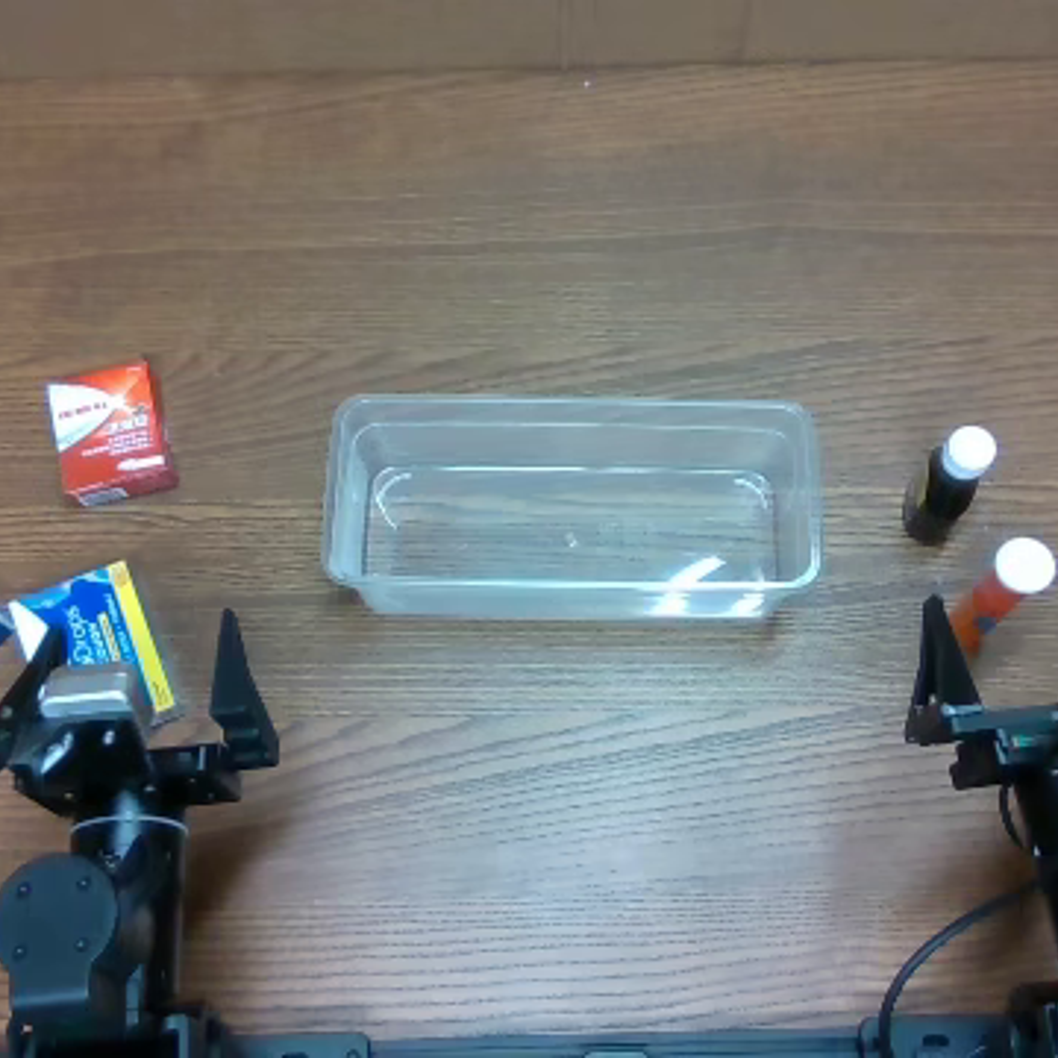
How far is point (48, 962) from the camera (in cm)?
57.9
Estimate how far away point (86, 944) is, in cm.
58.2
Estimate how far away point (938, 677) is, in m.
0.704
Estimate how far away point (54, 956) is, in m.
0.580
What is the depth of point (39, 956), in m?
0.580
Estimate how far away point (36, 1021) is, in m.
0.591
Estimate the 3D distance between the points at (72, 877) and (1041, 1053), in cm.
47.1
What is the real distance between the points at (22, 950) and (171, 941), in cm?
10.4
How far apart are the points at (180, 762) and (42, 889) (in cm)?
10.6
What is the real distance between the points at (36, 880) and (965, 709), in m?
0.455
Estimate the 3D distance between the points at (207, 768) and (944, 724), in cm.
37.8
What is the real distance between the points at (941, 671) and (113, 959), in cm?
43.2
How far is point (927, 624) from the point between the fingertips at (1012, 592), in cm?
5.4
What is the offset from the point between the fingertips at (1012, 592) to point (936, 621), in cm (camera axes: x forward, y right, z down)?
-2.2, -4.9, 1.5
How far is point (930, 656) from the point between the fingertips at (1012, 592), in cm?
6.1
